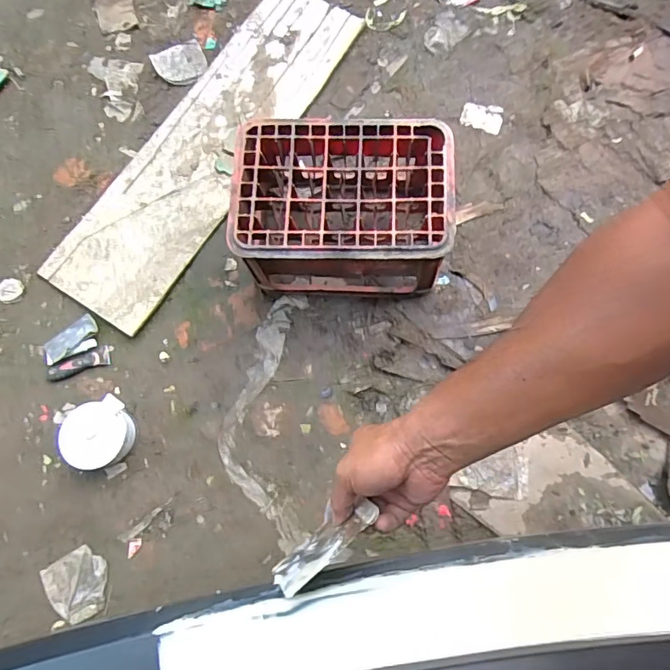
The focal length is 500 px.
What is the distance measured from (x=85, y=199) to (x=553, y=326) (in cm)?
119.7

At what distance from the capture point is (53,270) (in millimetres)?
1161

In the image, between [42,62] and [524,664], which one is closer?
[524,664]

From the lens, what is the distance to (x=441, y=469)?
0.407 m

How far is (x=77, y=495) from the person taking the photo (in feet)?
3.403

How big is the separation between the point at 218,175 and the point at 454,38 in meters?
0.708

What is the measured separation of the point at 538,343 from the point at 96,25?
59.45 inches

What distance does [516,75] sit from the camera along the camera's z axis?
1205 mm

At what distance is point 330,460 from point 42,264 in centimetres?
79.6

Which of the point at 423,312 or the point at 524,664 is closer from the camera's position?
the point at 524,664

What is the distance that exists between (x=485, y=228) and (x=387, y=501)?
2.672ft

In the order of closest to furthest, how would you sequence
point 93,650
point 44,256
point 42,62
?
point 93,650, point 44,256, point 42,62

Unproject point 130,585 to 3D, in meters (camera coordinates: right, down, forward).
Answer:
(-0.392, 0.480, 0.992)

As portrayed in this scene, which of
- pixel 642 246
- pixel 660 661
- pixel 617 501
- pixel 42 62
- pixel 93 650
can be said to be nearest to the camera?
pixel 642 246

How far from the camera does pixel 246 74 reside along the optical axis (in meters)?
1.269

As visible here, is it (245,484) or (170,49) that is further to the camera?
(170,49)

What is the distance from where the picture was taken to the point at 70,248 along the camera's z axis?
3.828 feet

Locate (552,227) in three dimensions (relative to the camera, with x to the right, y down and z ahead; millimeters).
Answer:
(489, -242, 1099)

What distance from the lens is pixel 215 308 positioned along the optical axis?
111.1cm

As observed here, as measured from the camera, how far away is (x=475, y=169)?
1.145 meters

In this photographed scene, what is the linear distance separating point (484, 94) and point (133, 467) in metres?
1.177

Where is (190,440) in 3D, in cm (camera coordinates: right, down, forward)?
(-30.2, 21.9, 106.3)

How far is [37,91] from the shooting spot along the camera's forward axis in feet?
4.274
